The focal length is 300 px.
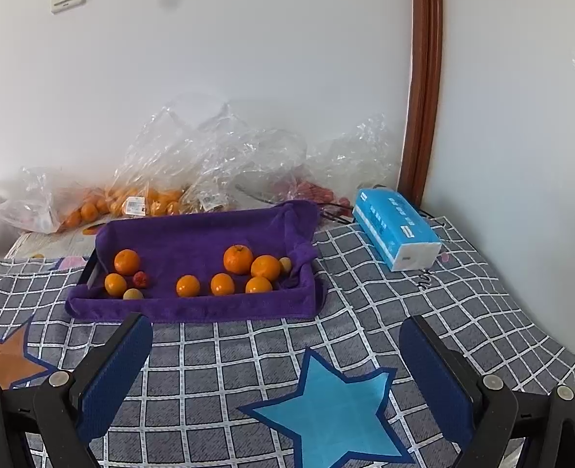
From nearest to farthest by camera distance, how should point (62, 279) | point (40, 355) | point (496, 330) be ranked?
point (40, 355)
point (496, 330)
point (62, 279)

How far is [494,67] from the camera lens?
15.50 inches

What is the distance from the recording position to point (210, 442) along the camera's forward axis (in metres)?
0.222

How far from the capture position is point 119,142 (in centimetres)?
56.1

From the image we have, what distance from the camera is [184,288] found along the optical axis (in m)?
0.366

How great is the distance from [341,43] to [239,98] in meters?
0.252

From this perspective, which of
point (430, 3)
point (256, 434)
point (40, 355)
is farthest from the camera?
point (430, 3)

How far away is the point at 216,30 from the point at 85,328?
1.881 ft

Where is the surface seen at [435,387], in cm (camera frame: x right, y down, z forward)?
(4.7, 4.8, 7.7)

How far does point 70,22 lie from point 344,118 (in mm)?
665

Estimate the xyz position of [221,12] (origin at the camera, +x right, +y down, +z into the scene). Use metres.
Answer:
(-0.126, -0.439, 0.469)

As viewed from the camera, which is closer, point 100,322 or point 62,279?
point 100,322

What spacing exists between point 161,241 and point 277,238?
0.655 ft

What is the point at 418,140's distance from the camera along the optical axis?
656 mm

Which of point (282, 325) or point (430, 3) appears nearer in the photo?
point (282, 325)

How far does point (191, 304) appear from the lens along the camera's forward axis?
1.110 feet

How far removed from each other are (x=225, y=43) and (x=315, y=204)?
0.372m

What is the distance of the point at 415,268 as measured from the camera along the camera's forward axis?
0.438 m

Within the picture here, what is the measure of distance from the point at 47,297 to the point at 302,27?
68.5 centimetres

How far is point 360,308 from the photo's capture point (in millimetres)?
371

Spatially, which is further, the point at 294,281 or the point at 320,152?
the point at 320,152

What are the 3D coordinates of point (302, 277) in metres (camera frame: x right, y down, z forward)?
(0.019, 0.057, 0.388)

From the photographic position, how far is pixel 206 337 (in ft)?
1.106
